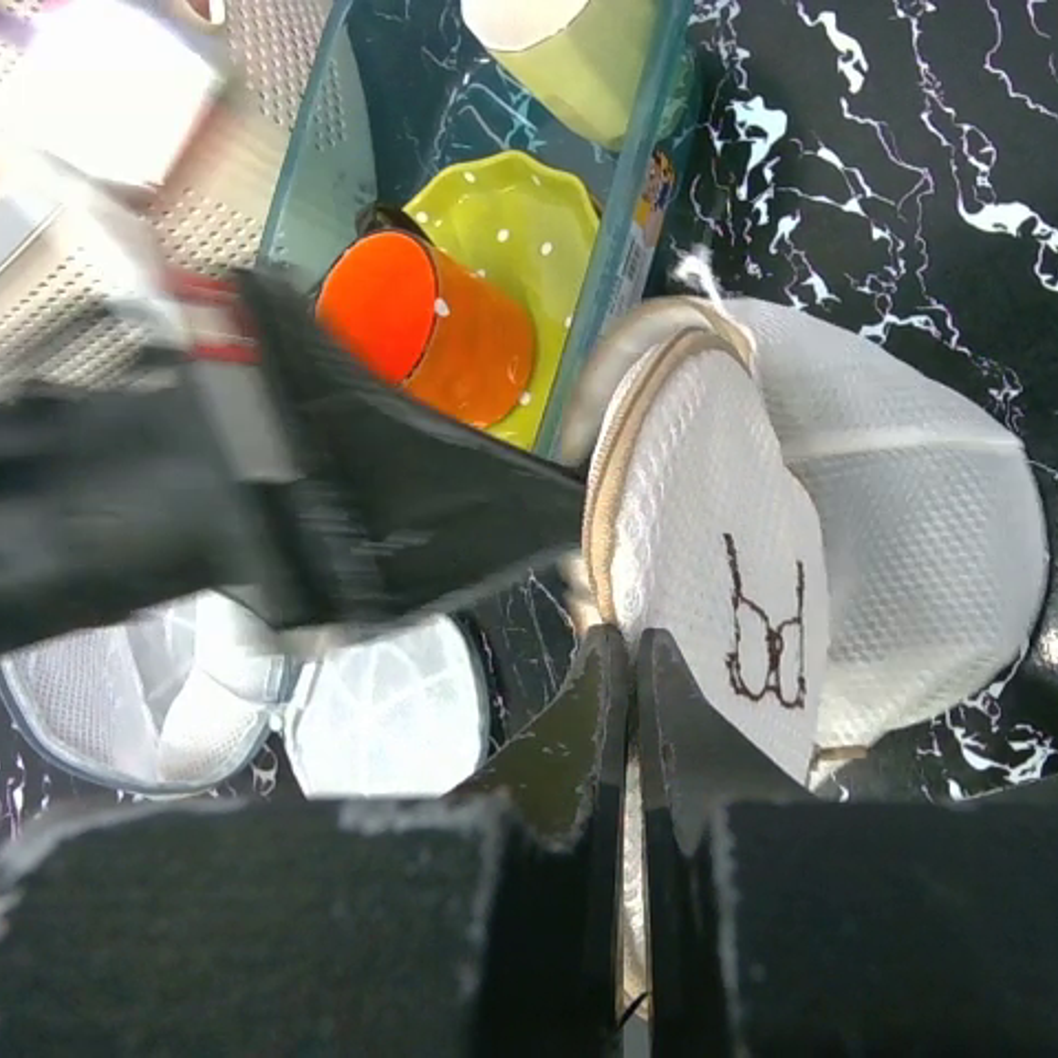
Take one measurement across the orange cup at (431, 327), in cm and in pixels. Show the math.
Physical span ~ 11.4 cm
Edge pixels: (334, 264), (525, 387)
Apparent span = sqrt((525 - 334)**2 + (387 - 264)**2) = 227 px
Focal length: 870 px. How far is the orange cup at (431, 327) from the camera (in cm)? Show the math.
Depth = focal length * physical span / apparent span = 870 * 11.4 / 227 = 43.7 cm
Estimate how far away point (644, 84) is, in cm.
38.8
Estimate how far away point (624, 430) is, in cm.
15.3
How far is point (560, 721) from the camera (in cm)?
10.1
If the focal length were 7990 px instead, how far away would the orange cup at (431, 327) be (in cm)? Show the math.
Depth = focal length * physical span / apparent span = 7990 * 11.4 / 227 = 401.3 cm
